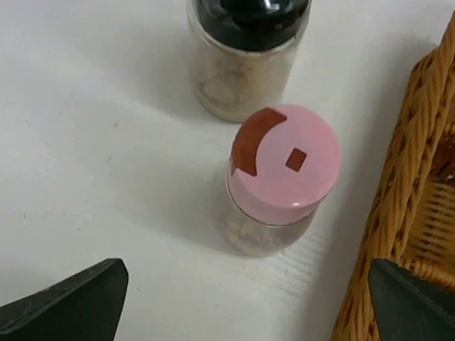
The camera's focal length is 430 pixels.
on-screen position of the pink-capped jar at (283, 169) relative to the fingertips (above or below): above
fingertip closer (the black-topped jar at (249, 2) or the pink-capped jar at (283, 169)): the pink-capped jar
